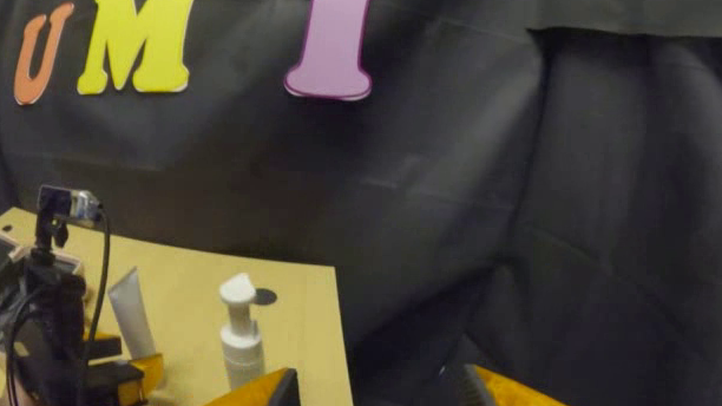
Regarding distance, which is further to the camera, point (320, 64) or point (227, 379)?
point (320, 64)

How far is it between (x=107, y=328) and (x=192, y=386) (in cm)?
20.5

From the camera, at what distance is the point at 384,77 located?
73.1 centimetres

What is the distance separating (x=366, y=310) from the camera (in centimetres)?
89.3

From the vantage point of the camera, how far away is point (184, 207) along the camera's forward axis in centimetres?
78.9

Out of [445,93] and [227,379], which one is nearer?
[227,379]

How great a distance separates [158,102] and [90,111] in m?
0.193

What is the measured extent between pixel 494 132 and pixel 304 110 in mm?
389

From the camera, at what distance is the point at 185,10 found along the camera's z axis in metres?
0.658

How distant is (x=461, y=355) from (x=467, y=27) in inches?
34.63

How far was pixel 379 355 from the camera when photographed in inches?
37.56

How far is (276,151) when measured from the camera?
764 mm

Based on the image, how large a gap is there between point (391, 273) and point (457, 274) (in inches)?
6.09

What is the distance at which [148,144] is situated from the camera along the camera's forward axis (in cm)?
74.2

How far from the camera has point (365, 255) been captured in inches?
33.35

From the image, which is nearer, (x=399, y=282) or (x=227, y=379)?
(x=227, y=379)

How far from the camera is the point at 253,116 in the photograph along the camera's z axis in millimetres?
737

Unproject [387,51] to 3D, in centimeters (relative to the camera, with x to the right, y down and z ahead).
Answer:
(5.0, -34.0, 71.2)

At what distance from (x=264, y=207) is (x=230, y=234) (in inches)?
4.24

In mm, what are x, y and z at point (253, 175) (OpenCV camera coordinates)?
(-221, -68, 777)

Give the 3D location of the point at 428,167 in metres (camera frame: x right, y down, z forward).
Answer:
(0.140, -0.087, 0.793)
